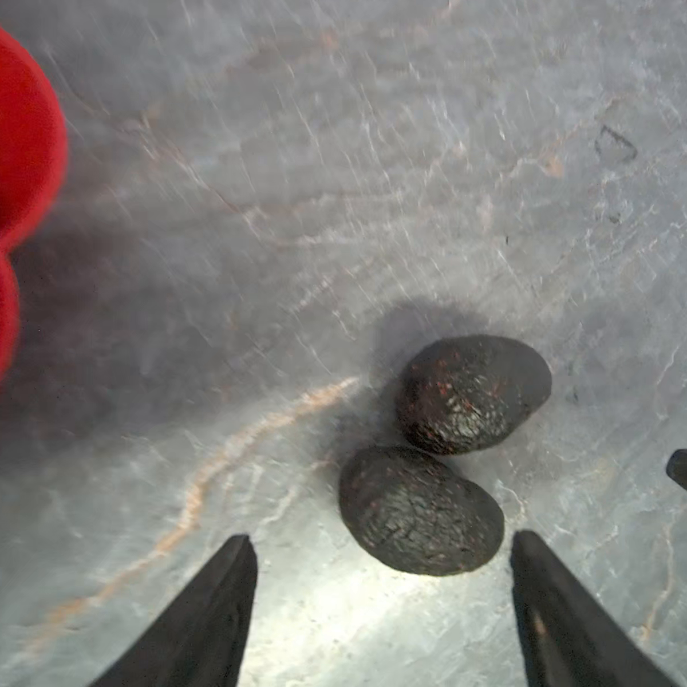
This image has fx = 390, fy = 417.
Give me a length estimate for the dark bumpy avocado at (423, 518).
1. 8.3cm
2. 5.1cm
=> 1
